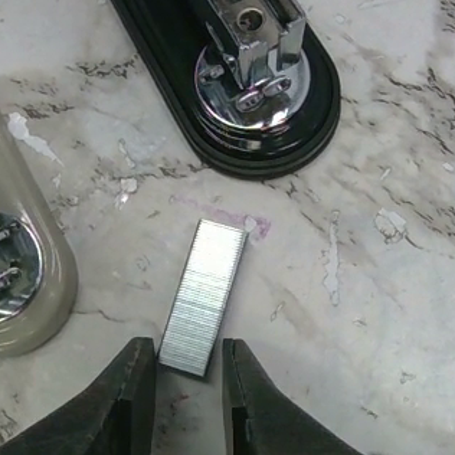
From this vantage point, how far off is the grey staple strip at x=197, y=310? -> around 15.3cm
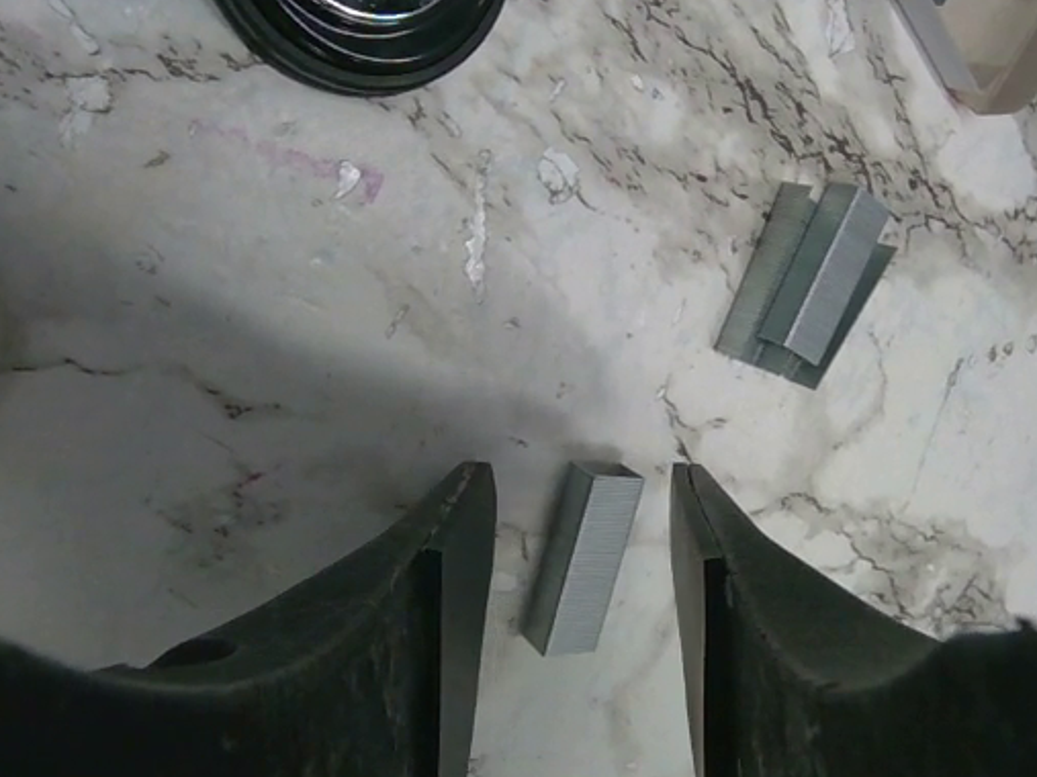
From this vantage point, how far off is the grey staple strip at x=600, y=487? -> around 16.1cm
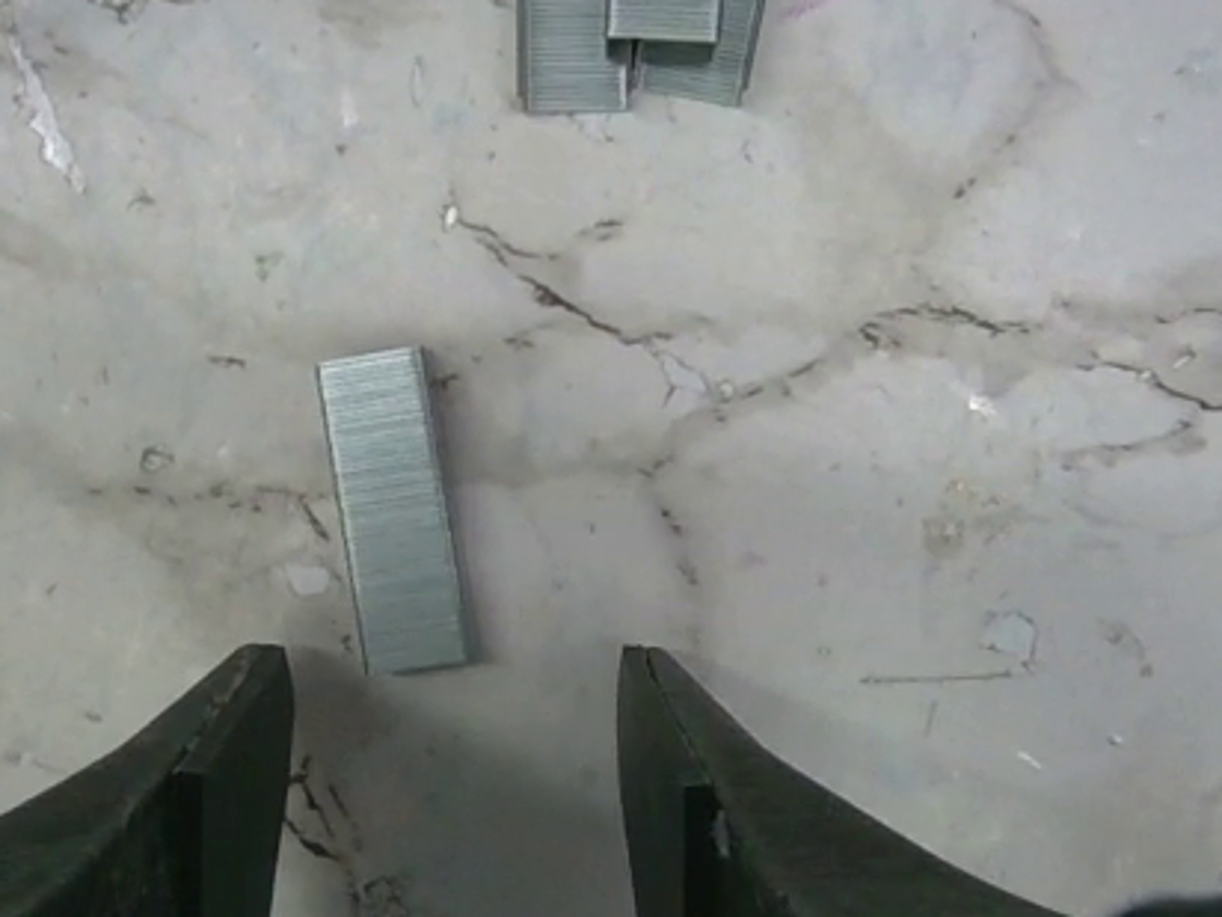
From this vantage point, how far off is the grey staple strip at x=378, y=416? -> around 14.8cm
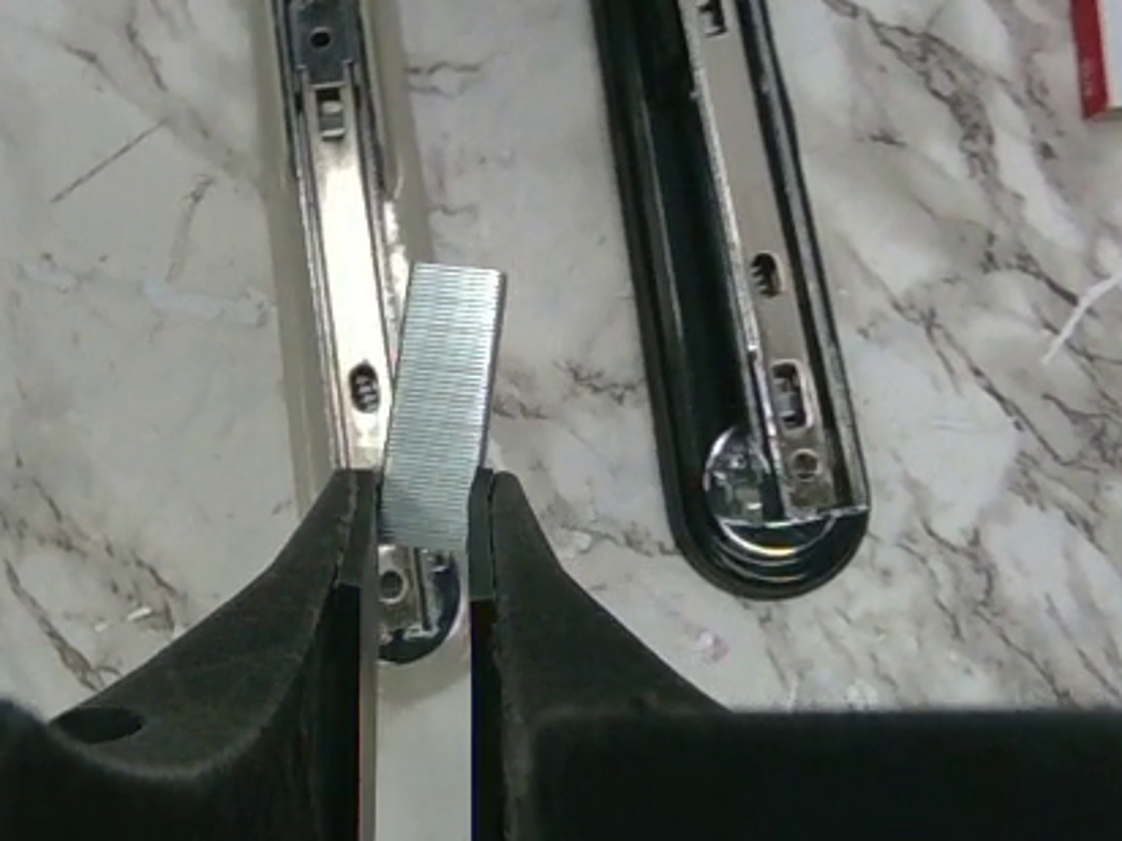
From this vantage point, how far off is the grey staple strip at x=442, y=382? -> around 14.7cm
